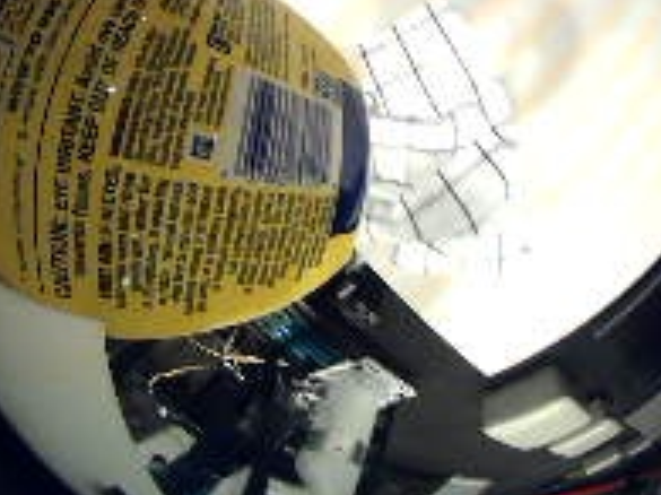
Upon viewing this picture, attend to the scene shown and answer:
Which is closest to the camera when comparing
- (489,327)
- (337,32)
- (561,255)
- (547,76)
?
(547,76)

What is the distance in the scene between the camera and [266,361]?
0.667 metres

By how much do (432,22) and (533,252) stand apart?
0.368 m

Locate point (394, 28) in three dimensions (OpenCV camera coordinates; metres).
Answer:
(0.079, -0.278, 0.239)

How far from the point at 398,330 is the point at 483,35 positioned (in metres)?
1.365

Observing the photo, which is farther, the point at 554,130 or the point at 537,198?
the point at 537,198

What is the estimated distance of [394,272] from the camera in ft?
1.373

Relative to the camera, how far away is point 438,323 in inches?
17.23

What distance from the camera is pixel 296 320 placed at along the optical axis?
1.562 ft

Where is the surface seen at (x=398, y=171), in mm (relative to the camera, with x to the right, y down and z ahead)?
(85, -92, 303)

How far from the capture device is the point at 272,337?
0.525 meters

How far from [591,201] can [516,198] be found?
16.7 cm

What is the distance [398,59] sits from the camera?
255mm

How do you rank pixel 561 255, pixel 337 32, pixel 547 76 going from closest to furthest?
1. pixel 547 76
2. pixel 337 32
3. pixel 561 255

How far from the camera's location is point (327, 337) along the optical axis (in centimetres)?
47.1

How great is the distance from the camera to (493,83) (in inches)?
8.34

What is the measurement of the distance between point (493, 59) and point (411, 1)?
0.141 m

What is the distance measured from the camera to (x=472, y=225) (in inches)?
9.68

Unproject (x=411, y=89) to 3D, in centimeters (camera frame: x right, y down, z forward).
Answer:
(10.0, -19.1, 26.2)

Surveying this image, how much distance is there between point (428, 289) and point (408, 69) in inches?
13.31

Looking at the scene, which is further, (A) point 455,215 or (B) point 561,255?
(B) point 561,255

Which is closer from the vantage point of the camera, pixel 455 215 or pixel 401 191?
pixel 455 215

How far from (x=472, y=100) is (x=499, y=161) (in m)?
0.082
